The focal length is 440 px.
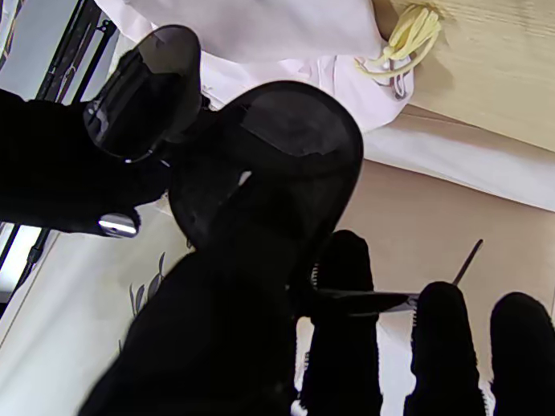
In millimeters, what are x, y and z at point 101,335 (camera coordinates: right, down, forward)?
(-316, 234, 854)

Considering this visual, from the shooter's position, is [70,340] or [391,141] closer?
[391,141]

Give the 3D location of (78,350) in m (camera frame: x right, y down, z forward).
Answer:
(-0.364, 0.267, 0.874)

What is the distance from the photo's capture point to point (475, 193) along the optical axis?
0.502 metres

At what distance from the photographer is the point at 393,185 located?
22.58 inches

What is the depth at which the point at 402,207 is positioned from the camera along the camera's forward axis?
1.817 ft

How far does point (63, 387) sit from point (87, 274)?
212 millimetres

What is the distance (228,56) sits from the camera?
0.315 meters

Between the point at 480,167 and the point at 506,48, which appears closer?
the point at 506,48

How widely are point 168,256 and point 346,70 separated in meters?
0.521

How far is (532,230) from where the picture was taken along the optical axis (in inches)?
17.57

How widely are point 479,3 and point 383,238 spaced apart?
0.327m

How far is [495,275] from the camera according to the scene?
455 mm

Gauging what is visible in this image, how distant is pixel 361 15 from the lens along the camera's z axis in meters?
0.307

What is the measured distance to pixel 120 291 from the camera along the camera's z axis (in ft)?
2.851

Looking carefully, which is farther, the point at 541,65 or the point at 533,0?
the point at 541,65

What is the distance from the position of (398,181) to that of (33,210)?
0.432 m

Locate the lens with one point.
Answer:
(276, 147)
